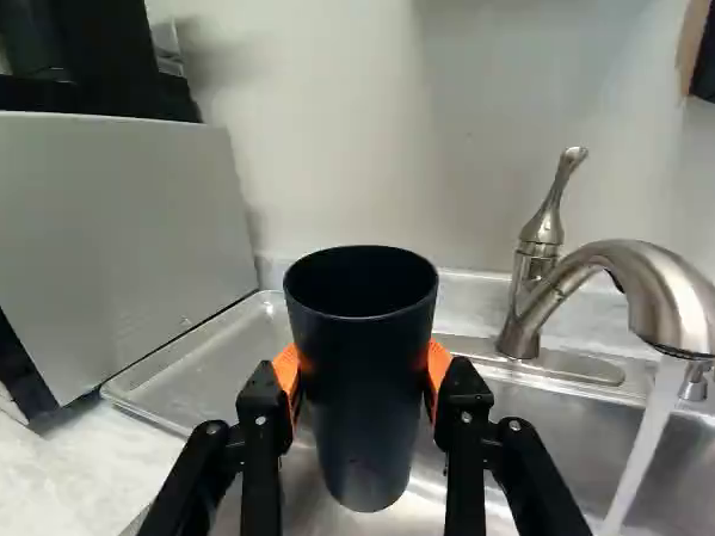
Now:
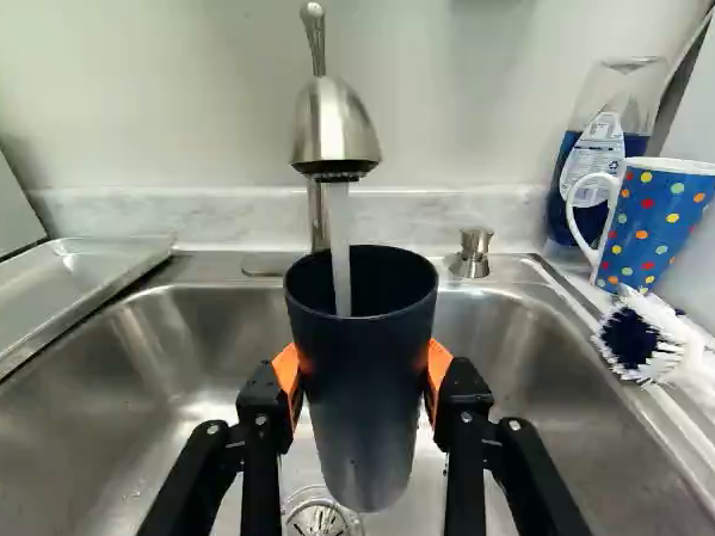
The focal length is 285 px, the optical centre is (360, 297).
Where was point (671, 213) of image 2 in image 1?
out of view
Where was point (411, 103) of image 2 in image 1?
[620, 210]
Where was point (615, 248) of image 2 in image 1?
out of view
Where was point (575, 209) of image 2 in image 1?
out of view
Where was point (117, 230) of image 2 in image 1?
hidden
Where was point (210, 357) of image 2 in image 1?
hidden
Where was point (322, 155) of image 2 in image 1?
[686, 341]
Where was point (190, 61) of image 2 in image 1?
[409, 168]
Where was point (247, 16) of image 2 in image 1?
[471, 135]
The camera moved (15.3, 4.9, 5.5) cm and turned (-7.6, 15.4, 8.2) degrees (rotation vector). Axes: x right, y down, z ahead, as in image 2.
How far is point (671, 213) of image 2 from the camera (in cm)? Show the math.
In image 1: out of view, so can't triangulate
Depth by eye ≈ 27.0 cm
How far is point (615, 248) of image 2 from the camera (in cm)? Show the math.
In image 1: out of view, so can't triangulate
Depth by eye ≈ 31.9 cm
